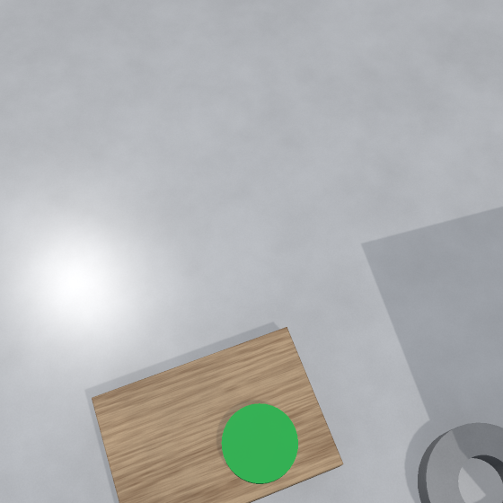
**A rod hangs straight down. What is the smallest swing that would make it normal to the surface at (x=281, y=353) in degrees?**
0

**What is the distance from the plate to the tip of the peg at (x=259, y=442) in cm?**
0.8

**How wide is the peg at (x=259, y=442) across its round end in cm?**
4.2

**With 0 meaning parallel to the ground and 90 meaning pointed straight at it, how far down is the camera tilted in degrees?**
66

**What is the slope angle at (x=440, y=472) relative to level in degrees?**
0

